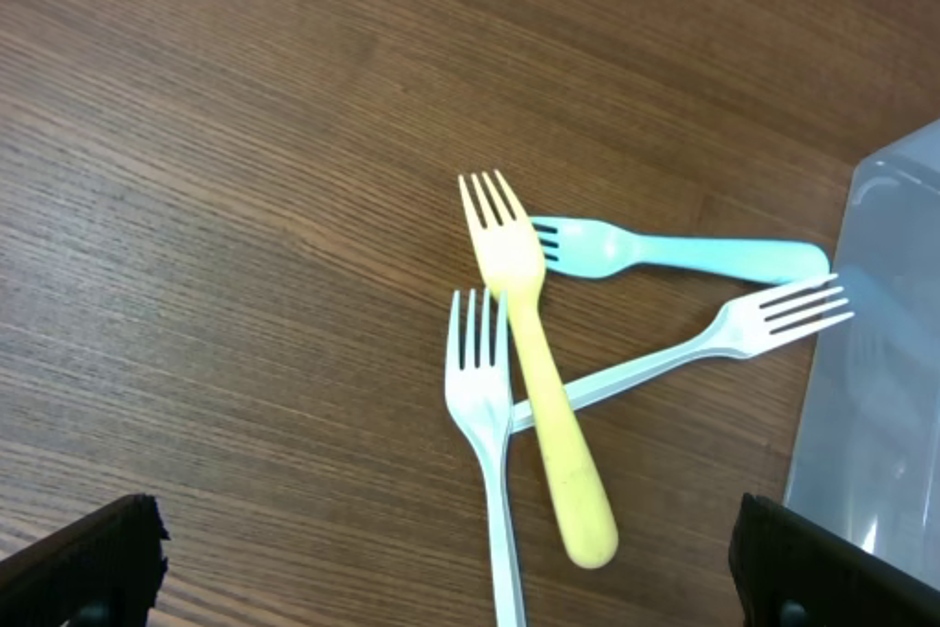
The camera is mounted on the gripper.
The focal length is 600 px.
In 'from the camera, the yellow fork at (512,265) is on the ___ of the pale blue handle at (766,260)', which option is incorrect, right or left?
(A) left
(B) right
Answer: B
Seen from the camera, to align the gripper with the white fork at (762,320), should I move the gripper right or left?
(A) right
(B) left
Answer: A
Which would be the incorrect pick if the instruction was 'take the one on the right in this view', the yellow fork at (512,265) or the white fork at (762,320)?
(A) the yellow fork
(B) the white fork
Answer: A
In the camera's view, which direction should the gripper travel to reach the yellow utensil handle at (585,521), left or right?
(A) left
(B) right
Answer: B
